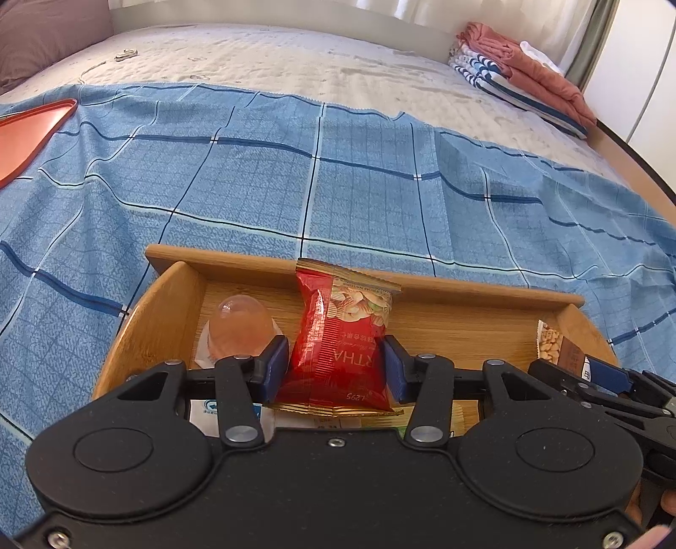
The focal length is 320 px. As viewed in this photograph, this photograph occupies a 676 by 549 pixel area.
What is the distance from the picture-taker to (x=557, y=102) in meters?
0.825

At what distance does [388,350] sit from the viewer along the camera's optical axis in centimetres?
12.3

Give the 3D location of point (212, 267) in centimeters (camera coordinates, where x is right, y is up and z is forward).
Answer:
(-7.5, -0.1, 18.1)

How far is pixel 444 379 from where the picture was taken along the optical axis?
83 millimetres

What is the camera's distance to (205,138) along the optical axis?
0.293 m

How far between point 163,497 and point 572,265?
0.419 m

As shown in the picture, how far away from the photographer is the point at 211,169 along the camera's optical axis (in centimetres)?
26.9

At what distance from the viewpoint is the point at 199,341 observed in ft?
0.532

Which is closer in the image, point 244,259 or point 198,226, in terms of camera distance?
point 244,259

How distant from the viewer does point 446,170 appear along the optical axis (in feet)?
1.080

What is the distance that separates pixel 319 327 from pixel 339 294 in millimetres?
21

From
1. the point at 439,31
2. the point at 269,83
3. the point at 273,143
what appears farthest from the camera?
the point at 439,31

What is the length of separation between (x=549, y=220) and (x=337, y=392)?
0.357 meters

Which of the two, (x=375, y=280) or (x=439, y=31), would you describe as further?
(x=439, y=31)

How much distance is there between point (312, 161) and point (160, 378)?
0.844 ft

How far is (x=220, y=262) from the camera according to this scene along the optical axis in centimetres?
18.2

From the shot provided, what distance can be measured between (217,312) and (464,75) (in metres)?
1.263

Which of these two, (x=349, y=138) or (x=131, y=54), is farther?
(x=131, y=54)

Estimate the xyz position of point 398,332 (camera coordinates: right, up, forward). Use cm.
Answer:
(3.9, -4.2, 19.6)

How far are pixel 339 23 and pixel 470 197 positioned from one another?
1113 millimetres

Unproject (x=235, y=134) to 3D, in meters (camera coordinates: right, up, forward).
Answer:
(-0.106, 0.139, 0.299)

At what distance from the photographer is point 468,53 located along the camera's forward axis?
3.194 ft

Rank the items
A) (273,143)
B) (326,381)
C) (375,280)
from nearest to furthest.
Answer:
(326,381) < (375,280) < (273,143)
